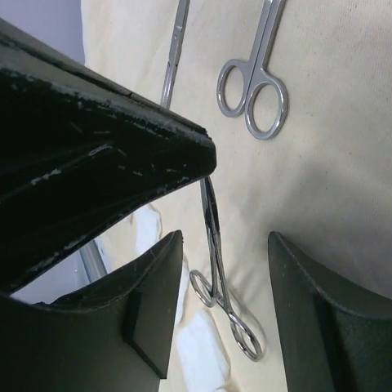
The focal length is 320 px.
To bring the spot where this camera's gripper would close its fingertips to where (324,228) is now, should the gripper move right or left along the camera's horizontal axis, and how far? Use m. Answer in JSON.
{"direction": "right", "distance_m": 0.037}

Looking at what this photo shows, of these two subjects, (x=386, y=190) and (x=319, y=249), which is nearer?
(x=386, y=190)

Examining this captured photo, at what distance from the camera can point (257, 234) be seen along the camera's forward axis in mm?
159

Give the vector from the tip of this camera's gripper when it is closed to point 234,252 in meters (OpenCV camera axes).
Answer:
(0.008, 0.011, 0.029)

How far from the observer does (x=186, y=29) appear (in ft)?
0.666

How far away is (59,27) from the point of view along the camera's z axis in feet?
1.546

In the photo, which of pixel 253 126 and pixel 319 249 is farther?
pixel 253 126

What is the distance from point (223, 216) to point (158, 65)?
0.133 metres

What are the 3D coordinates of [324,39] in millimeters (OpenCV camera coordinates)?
(47, -57, 113)

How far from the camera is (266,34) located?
0.137 meters

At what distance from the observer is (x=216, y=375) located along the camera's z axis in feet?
0.681

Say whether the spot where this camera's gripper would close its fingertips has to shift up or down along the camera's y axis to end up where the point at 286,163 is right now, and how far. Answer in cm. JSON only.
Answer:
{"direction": "up", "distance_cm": 3.5}

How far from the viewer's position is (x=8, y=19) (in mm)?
445

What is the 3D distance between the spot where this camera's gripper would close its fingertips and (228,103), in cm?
7.3

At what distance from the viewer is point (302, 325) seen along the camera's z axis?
3.19 inches

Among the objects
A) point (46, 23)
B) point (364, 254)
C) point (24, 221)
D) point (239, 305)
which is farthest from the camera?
point (46, 23)

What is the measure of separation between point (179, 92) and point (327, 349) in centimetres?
19.2

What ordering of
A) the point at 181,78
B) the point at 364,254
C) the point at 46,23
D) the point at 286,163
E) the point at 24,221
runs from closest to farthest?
the point at 24,221 → the point at 364,254 → the point at 286,163 → the point at 181,78 → the point at 46,23

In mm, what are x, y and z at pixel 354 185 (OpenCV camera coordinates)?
(56, -4, 108)

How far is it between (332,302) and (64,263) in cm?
73.1

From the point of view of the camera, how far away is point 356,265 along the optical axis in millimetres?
110

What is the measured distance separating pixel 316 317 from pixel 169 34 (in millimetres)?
212

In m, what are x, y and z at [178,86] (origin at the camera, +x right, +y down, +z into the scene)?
(-0.011, -0.074, 0.220)

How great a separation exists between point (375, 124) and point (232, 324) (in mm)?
137

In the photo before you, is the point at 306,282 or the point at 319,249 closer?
the point at 306,282

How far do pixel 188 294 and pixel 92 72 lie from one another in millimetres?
182

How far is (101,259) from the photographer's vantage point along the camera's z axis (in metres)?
0.518
